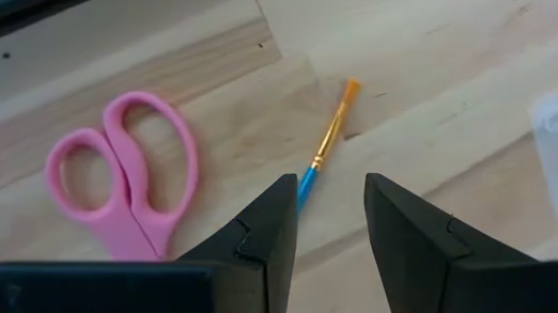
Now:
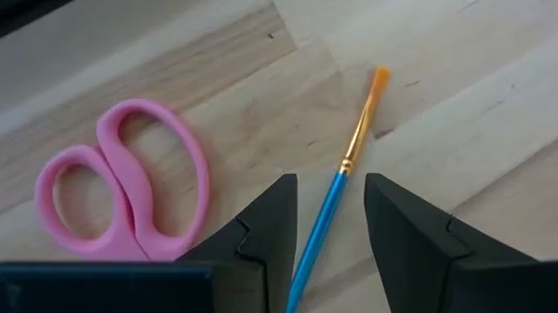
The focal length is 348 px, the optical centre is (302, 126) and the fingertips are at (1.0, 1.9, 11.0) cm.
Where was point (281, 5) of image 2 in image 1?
[271, 19]
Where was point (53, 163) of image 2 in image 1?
[63, 144]
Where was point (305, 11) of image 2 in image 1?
[291, 25]
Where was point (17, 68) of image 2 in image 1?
[34, 57]
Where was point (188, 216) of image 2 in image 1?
[178, 195]
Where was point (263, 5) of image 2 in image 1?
[255, 18]
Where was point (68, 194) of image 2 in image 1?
[74, 170]
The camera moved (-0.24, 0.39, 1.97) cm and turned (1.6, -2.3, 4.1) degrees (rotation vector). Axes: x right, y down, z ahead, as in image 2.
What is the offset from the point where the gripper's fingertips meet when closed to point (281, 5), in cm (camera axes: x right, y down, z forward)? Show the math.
In image 1: (271, 19)
Lens distortion: small
With the camera's turn undone = (271, 19) rotated by (-1.6, 2.3, -4.1) degrees = (278, 32)
Parallax in y = 32 - 5 = 27 px
Pixels from centre = 32 - 126 = -94 px
Depth = (focal length · move down - pixels from centre · move ahead) / parallax = (348 · 0.39 - (-94) · 1.97) / 27 = (135.72 - (-185.18)) / 27 = 320.9 / 27 = 11.9 cm
Right of the camera = (x - centre x) · depth / focal length = (281 - 302) · 11.9 / 348 = -0.7 cm
Down from the camera = (y - centre y) · depth / focal length = (5 - 126) · 11.9 / 348 = -4.1 cm
From the fingertips = (right, down, depth) - fingertips = (-0.7, -4.1, 11.9) - (1.0, 1.9, 11.0) = (-1.7, -6.0, 0.9) cm
Is that point where the fingertips would close? no
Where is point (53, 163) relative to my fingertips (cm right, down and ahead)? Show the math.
In image 1: (63, 144)
Lens distortion: small
With the camera's turn undone = (63, 144) rotated by (-1.6, 2.3, -4.1) degrees = (85, 169)
Parallax in x = 85 - 53 = 32 px
Pixels from centre = 85 - 302 = -217 px
Depth = (focal length · move right - pixels from centre · move ahead) / parallax = (348 · (-0.24) - (-217) · 1.97) / 32 = (-83.52 - (-427.49)) / 32 = 343.97 / 32 = 10.7 cm
Right of the camera = (x - centre x) · depth / focal length = (53 - 302) · 10.7 / 348 = -7.7 cm
Down from the camera = (y - centre y) · depth / focal length = (163 - 126) · 10.7 / 348 = 1.1 cm
From the fingertips = (right, down, depth) - fingertips = (-7.7, 1.1, 10.7) - (1.0, 1.9, 11.0) = (-8.7, -0.8, -0.3) cm
Is that point where the fingertips would close? no
